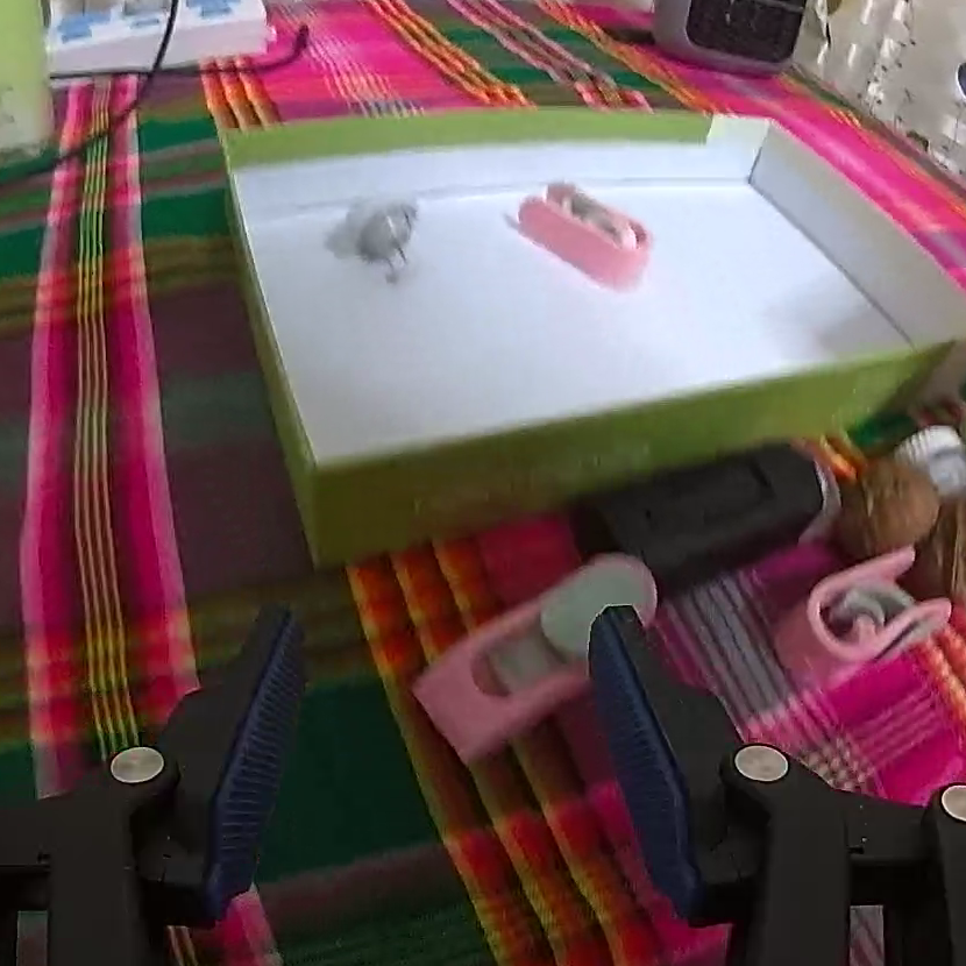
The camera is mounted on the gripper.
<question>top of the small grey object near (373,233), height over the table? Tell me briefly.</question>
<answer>Its top is 2 centimetres up.</answer>
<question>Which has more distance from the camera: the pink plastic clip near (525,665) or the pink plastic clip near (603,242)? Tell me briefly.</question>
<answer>The pink plastic clip near (603,242) is the more distant one.</answer>
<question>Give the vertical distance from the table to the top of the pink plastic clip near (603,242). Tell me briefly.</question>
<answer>Its top is 2 centimetres up.</answer>
